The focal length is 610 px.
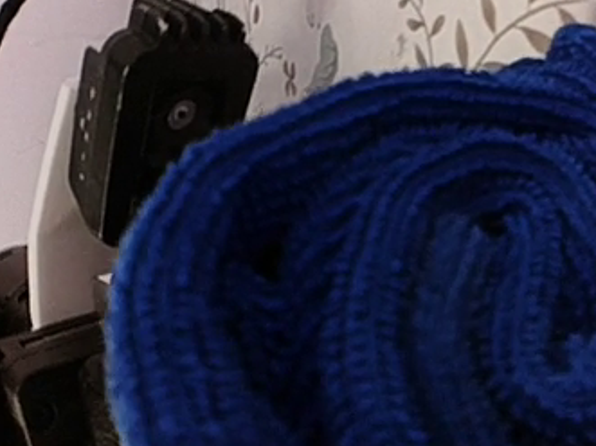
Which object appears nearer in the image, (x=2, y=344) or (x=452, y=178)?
(x=452, y=178)

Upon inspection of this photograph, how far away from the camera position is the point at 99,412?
5.26 inches

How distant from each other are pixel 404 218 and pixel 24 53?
0.719 metres

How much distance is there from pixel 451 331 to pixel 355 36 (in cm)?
9.7

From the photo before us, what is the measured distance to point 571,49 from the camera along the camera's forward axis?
0.228 ft

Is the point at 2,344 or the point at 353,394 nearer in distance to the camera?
the point at 353,394

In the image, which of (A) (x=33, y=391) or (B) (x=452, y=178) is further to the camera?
(A) (x=33, y=391)

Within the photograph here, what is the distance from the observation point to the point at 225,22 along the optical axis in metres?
0.125

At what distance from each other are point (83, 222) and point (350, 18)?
3.29 inches

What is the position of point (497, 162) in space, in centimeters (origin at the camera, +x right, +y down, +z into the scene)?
(2.1, -0.6, 6.3)

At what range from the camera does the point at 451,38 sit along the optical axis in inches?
4.04

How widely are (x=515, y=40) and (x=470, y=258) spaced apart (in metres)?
0.043

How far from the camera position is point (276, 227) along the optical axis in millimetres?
62

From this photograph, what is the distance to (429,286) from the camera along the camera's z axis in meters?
0.060

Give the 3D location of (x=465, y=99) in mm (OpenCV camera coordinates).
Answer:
(18, -14, 65)

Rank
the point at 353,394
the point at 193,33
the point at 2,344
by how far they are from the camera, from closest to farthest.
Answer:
the point at 353,394, the point at 193,33, the point at 2,344

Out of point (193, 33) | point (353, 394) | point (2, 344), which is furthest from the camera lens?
point (2, 344)

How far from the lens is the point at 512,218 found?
0.208ft

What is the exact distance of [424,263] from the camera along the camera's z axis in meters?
0.061

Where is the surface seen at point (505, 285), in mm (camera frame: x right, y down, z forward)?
(21, 7, 61)

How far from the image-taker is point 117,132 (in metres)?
0.123
